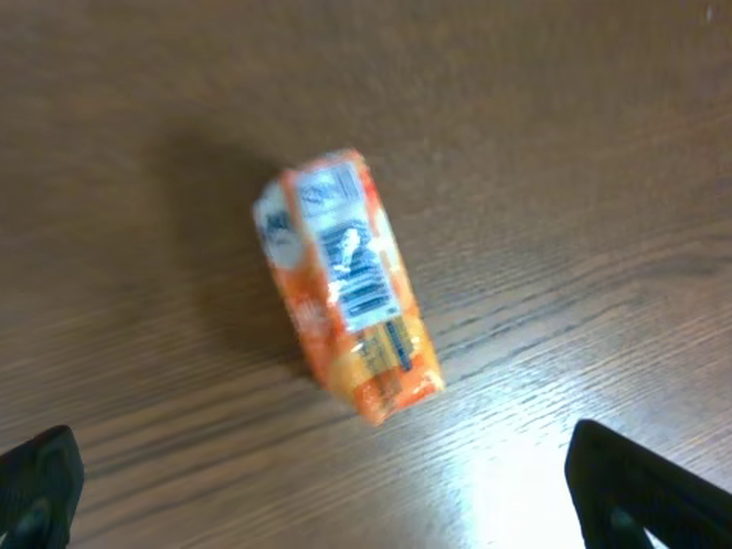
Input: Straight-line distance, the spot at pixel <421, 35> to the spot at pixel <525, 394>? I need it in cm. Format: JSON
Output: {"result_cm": 15.2}
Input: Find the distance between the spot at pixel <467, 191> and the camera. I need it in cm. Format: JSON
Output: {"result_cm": 20.5}
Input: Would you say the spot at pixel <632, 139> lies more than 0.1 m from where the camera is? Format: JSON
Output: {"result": true}
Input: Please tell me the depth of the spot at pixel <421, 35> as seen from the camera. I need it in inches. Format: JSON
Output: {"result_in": 7.9}
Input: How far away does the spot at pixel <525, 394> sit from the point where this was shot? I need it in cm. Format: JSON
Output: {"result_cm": 21.0}
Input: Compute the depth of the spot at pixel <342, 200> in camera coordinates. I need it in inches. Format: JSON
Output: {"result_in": 5.2}
